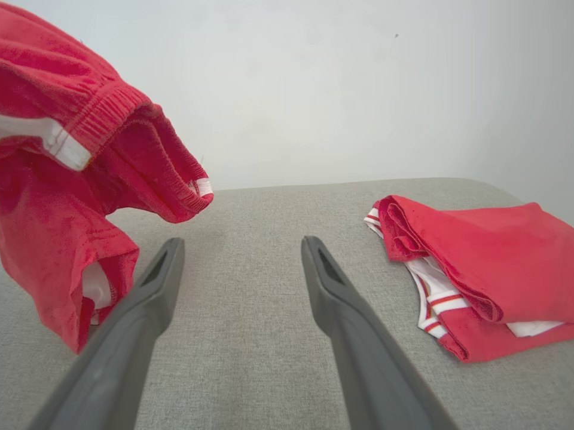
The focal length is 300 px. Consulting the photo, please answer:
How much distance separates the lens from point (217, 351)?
22.2cm

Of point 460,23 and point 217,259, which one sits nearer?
point 217,259

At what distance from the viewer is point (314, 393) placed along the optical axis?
201 millimetres

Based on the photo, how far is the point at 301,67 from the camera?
1.836 feet

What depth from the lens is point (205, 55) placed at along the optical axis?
0.532 metres

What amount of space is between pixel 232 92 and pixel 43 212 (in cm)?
48.3

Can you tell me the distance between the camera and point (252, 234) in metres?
0.346

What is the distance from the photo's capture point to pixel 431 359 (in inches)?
8.70

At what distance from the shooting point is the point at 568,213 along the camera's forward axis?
773mm

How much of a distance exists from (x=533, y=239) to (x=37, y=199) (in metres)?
0.395

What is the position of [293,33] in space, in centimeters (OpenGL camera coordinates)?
(1.1, 33.0, -52.9)

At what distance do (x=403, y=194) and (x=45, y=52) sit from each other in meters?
0.430

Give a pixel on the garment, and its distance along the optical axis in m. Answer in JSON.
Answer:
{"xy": [49, 180], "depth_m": 0.154}

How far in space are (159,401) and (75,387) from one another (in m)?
0.175

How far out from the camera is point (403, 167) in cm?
67.9

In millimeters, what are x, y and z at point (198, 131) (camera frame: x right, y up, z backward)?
(-186, 178, -601)

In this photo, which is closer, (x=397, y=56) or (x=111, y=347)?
(x=111, y=347)

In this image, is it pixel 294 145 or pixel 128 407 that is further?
pixel 294 145
